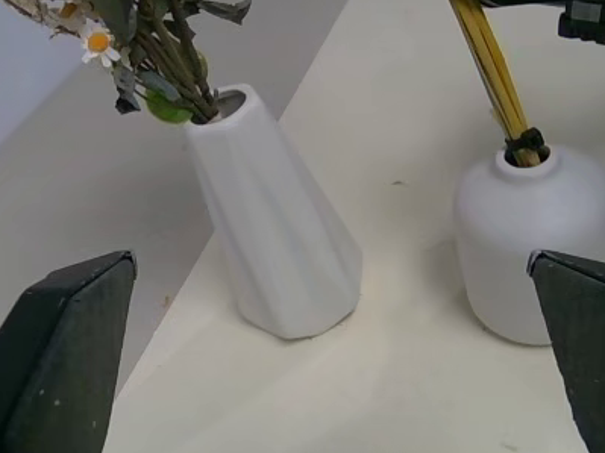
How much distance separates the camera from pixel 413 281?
363mm

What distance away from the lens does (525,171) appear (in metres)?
0.260

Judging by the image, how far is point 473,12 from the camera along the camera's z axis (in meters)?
0.235

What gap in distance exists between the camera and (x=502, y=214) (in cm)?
26.4

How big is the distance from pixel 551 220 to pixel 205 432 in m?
0.212

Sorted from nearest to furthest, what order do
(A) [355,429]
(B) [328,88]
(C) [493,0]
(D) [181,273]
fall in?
1. (C) [493,0]
2. (A) [355,429]
3. (D) [181,273]
4. (B) [328,88]

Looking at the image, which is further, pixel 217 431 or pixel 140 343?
pixel 140 343

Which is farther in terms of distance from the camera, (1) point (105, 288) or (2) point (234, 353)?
(2) point (234, 353)

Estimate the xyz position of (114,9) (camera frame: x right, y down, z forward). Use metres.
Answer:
(-0.072, -0.084, 0.228)

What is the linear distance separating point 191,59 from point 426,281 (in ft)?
0.608

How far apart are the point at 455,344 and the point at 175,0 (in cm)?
22.4

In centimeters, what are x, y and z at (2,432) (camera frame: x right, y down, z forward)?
(-3.0, 2.1, 5.8)

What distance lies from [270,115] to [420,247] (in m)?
0.140

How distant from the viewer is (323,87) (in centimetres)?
57.2

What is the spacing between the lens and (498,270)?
0.278m

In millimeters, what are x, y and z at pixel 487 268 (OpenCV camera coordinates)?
(85, 20, 281)

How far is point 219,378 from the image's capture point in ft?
1.174

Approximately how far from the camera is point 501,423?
0.934 feet

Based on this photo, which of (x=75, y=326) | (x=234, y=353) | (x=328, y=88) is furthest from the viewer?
(x=328, y=88)

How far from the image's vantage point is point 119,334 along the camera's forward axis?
0.092 metres

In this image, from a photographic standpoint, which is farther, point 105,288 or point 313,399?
point 313,399

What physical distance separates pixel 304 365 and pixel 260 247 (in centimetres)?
7.8
